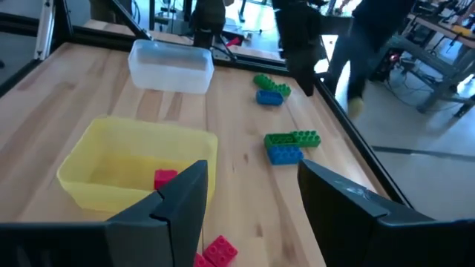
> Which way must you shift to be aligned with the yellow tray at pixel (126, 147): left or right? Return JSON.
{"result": "left"}
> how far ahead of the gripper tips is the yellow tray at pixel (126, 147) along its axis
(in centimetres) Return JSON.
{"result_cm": 26.4}
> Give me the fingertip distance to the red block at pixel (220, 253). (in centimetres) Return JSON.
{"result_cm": 23.0}
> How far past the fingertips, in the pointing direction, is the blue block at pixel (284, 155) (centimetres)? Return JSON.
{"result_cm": 31.6}
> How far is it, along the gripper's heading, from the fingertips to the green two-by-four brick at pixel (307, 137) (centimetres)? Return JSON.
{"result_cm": 38.1}
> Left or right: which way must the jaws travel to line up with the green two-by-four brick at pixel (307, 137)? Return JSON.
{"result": "right"}
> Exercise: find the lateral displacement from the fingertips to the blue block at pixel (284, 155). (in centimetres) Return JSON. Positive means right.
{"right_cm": 7.9}
